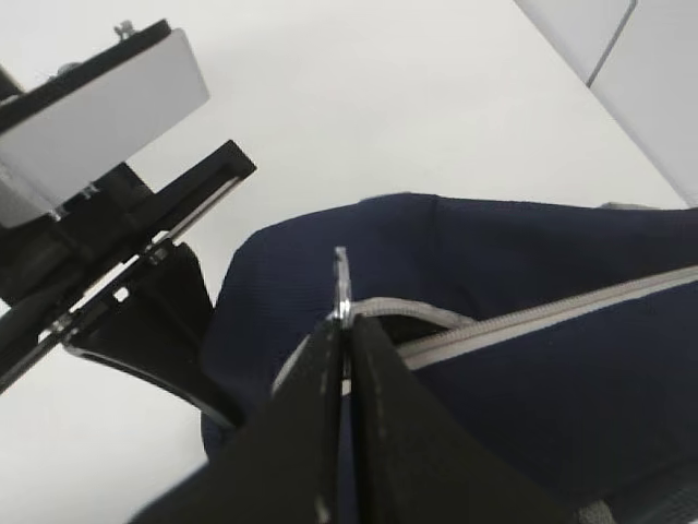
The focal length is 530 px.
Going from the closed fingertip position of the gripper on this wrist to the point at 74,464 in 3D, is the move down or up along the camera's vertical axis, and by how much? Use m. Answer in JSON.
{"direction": "down", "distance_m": 0.121}

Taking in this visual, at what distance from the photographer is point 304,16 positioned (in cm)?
58.4

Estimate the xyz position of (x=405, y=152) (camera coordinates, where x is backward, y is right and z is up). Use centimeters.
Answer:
(-48.8, 4.9, 8.2)

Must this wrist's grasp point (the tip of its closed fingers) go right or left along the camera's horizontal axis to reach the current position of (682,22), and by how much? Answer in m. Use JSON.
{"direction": "right", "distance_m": 0.256}

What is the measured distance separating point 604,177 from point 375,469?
0.467 meters

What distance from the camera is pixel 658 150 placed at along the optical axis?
475mm

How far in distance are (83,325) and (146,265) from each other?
30mm

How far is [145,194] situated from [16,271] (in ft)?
0.169

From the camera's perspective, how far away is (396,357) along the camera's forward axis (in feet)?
0.320

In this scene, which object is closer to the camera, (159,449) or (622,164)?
(159,449)

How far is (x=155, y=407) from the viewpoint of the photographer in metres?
0.374

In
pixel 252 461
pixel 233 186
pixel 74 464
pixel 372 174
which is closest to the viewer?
pixel 252 461

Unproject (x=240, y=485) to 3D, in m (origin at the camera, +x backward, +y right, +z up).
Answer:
(-0.062, -0.013, -0.028)

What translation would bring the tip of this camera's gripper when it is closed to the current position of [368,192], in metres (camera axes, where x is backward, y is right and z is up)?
(-0.345, 0.016, 0.069)

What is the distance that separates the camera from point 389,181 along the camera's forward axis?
0.472 metres

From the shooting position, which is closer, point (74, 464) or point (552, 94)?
point (74, 464)

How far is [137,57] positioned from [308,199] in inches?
11.77

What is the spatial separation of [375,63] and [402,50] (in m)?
0.034

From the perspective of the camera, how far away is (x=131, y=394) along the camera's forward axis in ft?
1.245

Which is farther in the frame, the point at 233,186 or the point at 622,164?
the point at 622,164

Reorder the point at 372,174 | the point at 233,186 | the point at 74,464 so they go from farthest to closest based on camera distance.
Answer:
the point at 372,174 → the point at 74,464 → the point at 233,186

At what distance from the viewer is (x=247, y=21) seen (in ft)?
1.907

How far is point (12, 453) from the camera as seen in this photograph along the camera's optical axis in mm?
360

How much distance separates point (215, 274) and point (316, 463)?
37.3 centimetres

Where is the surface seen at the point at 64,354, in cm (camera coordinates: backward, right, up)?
(-39.4, -20.9, -8.2)

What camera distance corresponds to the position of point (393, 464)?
0.067 meters

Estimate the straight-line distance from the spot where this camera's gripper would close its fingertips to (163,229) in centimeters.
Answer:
12.0
